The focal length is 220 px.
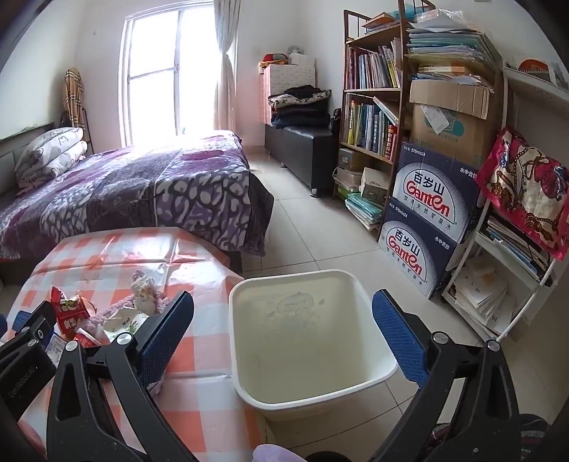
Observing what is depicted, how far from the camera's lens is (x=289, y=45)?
73.71 inches

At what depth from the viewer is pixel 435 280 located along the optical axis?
607 millimetres

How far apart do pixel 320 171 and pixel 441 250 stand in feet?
2.76

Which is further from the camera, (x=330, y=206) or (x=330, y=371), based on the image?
(x=330, y=206)

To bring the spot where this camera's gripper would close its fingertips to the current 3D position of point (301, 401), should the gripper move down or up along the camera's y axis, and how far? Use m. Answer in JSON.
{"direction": "down", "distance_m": 0.154}

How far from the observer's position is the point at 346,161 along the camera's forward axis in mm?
1128

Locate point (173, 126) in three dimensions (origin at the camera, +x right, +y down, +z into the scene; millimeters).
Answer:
(-1341, -1270, 2177)

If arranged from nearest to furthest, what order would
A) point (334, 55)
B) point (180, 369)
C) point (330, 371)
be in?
point (180, 369) → point (330, 371) → point (334, 55)

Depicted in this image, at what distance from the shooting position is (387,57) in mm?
641

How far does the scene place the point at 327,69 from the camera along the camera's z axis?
60.89 inches

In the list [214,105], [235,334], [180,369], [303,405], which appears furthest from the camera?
[214,105]

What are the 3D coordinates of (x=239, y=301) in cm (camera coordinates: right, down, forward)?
(-7.6, 11.8, 35.2)

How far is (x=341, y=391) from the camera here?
20.0 centimetres

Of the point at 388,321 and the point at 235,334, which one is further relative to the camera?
the point at 235,334

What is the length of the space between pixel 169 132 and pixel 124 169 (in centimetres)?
196.6

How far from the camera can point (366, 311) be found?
32.5 centimetres

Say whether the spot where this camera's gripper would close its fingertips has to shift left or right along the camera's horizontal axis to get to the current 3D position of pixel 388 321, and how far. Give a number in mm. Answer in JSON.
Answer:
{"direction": "right", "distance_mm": 46}

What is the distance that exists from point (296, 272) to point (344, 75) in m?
1.05

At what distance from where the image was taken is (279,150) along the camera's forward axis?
1.86 m

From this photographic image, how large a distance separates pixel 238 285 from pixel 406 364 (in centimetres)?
31.6

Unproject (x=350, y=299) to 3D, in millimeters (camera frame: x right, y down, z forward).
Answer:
(121, 124, 379)

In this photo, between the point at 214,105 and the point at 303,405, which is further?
the point at 214,105

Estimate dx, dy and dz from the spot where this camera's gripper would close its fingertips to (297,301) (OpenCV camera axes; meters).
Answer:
(0.024, 0.097, 0.278)

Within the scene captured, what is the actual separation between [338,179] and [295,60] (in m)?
1.45

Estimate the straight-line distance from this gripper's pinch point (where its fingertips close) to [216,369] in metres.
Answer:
0.19

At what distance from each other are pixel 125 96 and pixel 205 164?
2395 mm

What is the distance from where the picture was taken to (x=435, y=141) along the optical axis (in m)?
0.56
